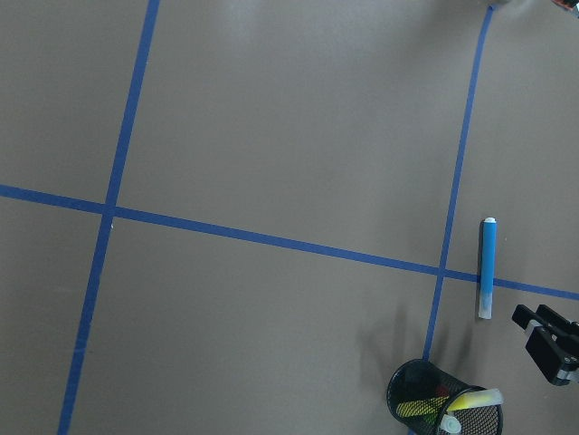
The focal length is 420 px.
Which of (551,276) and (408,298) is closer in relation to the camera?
(408,298)

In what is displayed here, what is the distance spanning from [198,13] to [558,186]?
0.54 m

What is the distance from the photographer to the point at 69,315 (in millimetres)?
397

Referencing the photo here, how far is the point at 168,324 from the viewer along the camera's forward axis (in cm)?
42.9

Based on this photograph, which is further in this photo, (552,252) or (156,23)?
(552,252)

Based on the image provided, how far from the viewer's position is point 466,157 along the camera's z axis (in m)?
0.55

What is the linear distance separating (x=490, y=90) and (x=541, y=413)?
467mm

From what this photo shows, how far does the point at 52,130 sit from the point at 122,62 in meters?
0.09

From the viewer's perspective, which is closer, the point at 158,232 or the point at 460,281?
the point at 158,232

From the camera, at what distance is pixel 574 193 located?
616 millimetres

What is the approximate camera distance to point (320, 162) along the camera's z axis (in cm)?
48.0

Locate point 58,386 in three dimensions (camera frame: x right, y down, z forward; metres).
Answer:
(-0.218, 0.157, 0.394)

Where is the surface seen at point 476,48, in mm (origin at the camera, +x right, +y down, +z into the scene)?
(244, -223, 547)

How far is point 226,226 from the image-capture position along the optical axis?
447mm

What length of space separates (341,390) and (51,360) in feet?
1.02

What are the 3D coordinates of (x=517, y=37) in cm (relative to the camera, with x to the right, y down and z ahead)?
(30.9, -24.7, 56.9)

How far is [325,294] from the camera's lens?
0.49 meters

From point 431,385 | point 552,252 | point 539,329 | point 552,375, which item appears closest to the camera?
point 552,375

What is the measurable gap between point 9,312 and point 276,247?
0.850ft

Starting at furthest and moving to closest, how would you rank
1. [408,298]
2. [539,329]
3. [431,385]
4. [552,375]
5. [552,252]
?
[552,252]
[408,298]
[431,385]
[539,329]
[552,375]

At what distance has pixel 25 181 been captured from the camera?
0.38 m

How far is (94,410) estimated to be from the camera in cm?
40.6

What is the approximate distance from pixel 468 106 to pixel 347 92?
0.572 feet
